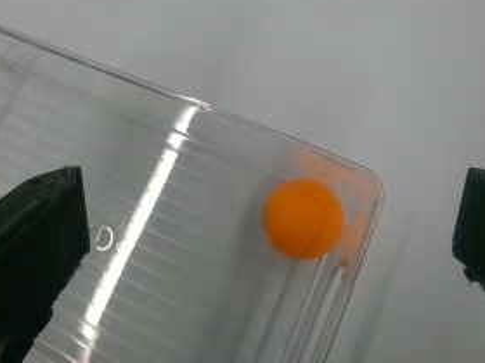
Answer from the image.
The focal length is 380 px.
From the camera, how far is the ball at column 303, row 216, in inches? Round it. 7
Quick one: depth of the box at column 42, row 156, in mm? 244
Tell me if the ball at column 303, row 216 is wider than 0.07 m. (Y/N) N
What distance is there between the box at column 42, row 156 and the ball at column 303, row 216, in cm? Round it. 17
